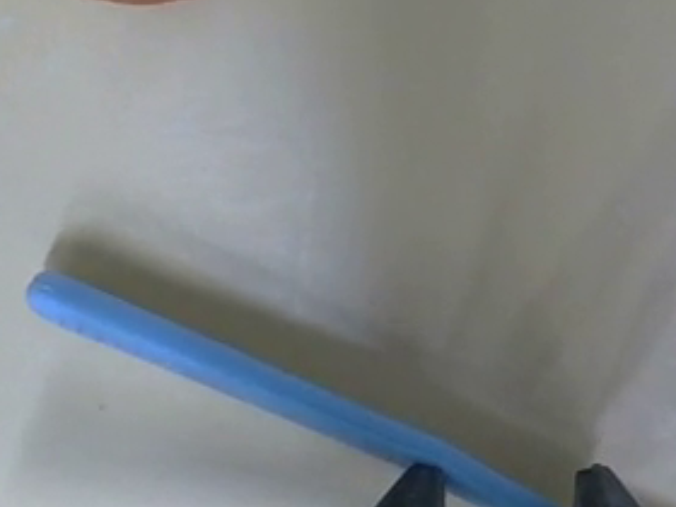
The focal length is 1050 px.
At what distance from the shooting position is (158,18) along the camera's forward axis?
0.435 feet

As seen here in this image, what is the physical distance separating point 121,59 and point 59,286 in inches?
1.29

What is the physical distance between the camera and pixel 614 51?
126 millimetres

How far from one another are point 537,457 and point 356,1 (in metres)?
0.069

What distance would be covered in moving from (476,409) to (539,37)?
54 millimetres

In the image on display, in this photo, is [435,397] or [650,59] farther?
[435,397]

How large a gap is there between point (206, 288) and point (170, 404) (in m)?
0.020

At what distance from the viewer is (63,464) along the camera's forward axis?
162 mm

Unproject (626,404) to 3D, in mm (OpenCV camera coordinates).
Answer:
(41, 22, 145)

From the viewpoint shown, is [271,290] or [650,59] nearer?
[650,59]

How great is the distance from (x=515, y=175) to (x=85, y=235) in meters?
0.057

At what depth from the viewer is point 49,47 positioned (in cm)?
13.6

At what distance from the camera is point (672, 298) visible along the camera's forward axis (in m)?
0.137

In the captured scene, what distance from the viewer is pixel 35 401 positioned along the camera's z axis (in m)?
0.158

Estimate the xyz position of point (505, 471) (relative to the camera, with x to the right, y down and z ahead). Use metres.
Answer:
(0.025, 0.033, 0.153)

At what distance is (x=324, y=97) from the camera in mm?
133

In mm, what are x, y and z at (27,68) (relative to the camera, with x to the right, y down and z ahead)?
(-37, -22, 137)

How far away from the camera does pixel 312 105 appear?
0.134 meters

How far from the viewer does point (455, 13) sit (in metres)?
0.127
